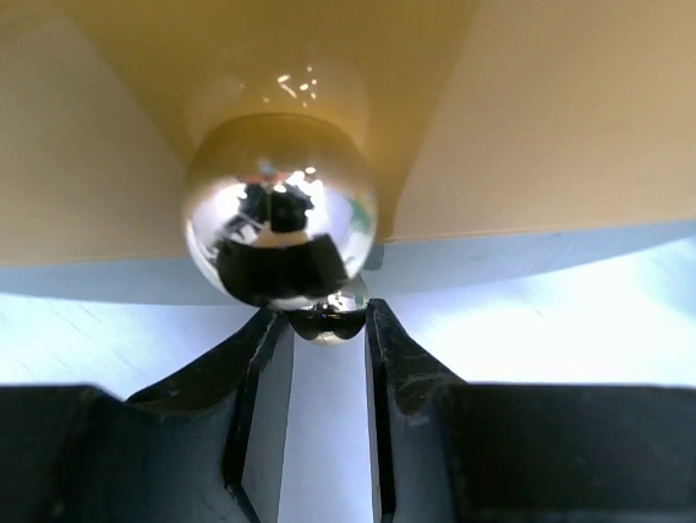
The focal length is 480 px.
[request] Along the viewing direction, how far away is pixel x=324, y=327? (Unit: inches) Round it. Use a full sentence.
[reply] The estimated depth of pixel x=324, y=327 from the camera is 5 inches.
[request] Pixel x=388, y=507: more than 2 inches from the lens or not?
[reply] yes
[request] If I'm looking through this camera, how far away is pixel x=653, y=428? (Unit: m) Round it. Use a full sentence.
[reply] From the lens, pixel x=653, y=428 is about 0.03 meters away.
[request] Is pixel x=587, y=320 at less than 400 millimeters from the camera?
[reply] yes
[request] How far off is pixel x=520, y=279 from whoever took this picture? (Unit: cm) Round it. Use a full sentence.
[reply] The depth of pixel x=520, y=279 is 19 centimeters.
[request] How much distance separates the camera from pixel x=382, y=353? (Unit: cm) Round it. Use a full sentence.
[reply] The distance from the camera to pixel x=382, y=353 is 10 centimeters.
